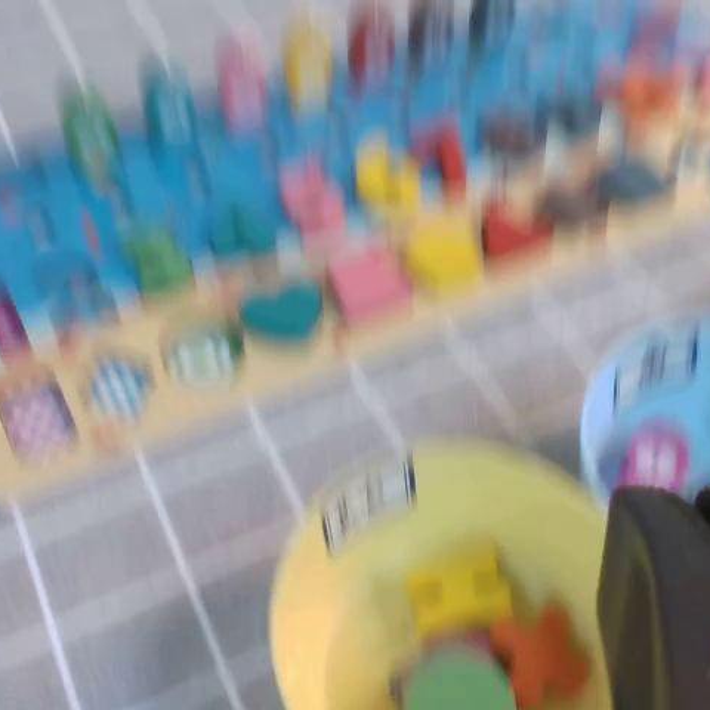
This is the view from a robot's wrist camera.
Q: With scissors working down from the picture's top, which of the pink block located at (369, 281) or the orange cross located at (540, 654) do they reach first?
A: the pink block
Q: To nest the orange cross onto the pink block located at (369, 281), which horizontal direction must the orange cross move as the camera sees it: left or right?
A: left
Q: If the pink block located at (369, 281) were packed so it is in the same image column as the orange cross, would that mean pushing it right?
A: yes
